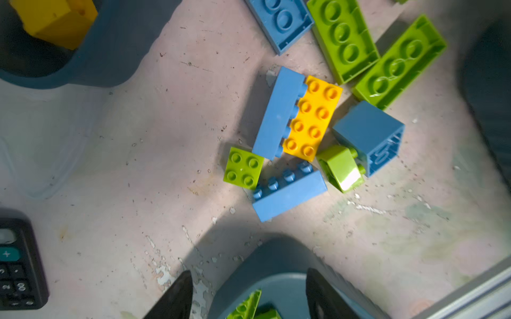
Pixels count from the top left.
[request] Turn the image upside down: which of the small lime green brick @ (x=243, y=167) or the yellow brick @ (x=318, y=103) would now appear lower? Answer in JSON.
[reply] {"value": "the yellow brick"}
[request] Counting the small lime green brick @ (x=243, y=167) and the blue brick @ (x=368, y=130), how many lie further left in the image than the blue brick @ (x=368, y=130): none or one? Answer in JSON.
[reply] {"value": "one"}
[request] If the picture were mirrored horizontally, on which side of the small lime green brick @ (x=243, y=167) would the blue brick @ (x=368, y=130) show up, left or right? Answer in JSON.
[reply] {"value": "left"}
